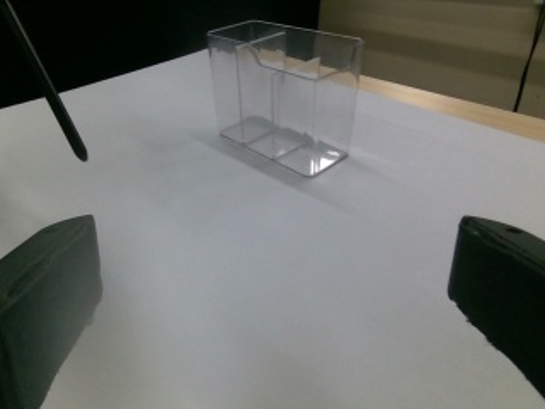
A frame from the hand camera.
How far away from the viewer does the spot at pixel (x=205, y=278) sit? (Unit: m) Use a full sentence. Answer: The estimated depth of the spot at pixel (x=205, y=278) from the camera is 0.232 m.
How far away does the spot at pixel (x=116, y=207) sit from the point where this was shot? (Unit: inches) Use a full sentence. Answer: From the lens, the spot at pixel (x=116, y=207) is about 11.5 in away.
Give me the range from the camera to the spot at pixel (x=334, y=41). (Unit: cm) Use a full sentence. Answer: The z-distance from the camera to the spot at pixel (x=334, y=41) is 30.1 cm.
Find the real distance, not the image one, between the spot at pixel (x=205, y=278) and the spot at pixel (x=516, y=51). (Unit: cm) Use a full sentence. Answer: The spot at pixel (x=516, y=51) lies at a distance from the spot at pixel (x=205, y=278) of about 140.9 cm.
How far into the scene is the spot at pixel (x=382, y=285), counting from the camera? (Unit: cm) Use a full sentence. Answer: From the viewpoint of this photo, the spot at pixel (x=382, y=285) is 22.7 cm away.
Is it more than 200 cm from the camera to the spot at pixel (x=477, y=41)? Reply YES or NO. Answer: NO
